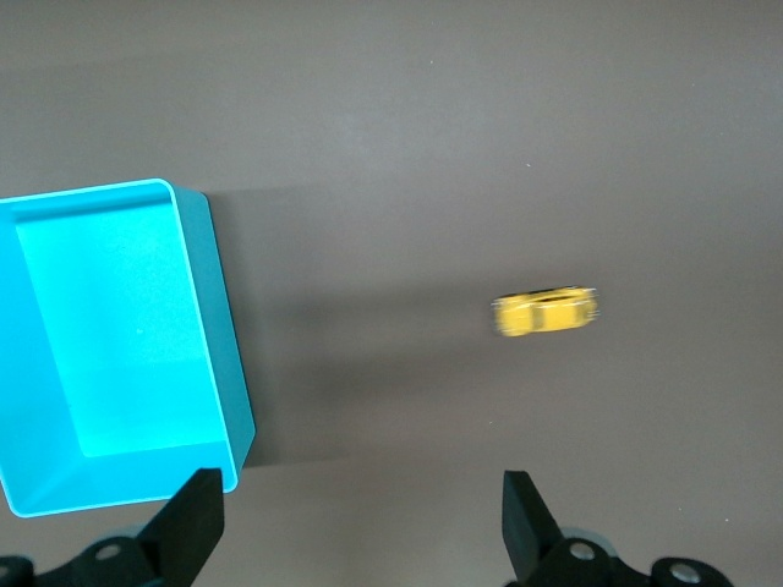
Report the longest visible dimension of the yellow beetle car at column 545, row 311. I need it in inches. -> 4.5 in
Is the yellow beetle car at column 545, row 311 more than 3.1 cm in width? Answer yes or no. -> Yes
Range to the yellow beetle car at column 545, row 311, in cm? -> 52.8 cm
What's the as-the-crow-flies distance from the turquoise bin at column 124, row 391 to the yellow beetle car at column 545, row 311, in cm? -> 50.9 cm
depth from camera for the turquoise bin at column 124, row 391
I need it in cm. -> 57.3 cm
